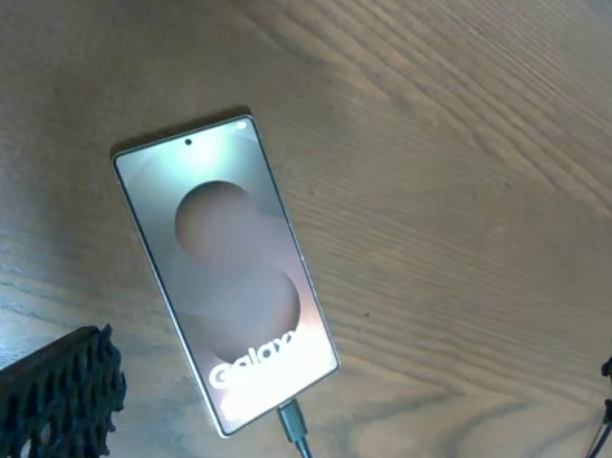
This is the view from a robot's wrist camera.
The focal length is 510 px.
Query: how far forward along the approach axis is the phone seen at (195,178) relative to the finger tips
(1) 35.5 centimetres
(2) 8.2 centimetres
(3) 17.1 centimetres
(4) 73.7 centimetres
Result: 3
Query: Give the lateral move that would center the gripper on the phone.
(1) left: 9.5 centimetres
(2) right: 9.5 centimetres
Result: 1
